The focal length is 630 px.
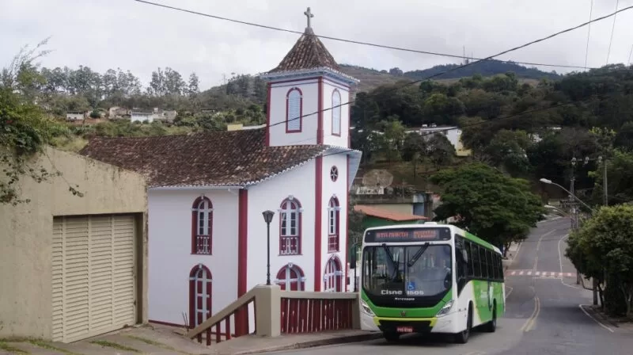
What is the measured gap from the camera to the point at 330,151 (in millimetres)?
25938

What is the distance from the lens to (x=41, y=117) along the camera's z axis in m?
9.77

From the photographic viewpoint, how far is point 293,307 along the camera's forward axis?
1545cm

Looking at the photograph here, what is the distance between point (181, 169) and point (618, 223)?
17.8 metres

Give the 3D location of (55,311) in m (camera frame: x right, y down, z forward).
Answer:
(-4.37, 2.23, 10.61)

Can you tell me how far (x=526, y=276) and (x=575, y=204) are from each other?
23.8 ft

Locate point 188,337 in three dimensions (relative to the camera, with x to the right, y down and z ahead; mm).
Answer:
(-2797, 3490, 13867)

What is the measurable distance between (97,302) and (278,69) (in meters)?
16.4

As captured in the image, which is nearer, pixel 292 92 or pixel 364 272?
pixel 364 272

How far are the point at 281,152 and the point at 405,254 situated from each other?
38.3ft

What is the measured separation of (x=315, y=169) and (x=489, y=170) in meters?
25.8

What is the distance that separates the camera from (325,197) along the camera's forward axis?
84.5ft

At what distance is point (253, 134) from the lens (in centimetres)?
2711

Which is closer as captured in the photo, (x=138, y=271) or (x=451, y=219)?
(x=138, y=271)

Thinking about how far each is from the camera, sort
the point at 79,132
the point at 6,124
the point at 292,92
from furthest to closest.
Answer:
1. the point at 292,92
2. the point at 79,132
3. the point at 6,124

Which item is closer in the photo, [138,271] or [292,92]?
[138,271]

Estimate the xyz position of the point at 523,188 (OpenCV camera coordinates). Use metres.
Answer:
(15.45, 0.86, 47.31)

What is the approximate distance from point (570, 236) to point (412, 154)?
41594mm

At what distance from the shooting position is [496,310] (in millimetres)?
20703

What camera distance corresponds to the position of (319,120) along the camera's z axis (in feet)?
83.7

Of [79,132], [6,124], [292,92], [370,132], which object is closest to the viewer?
[6,124]

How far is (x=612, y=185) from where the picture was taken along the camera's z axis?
147 feet

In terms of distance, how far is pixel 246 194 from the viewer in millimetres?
23172
